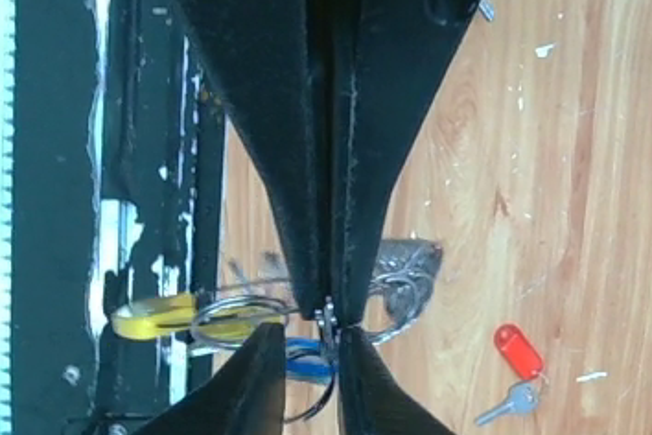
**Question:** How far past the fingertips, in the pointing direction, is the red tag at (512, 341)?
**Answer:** 216 mm.

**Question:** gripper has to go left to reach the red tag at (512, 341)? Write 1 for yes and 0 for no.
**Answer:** 0

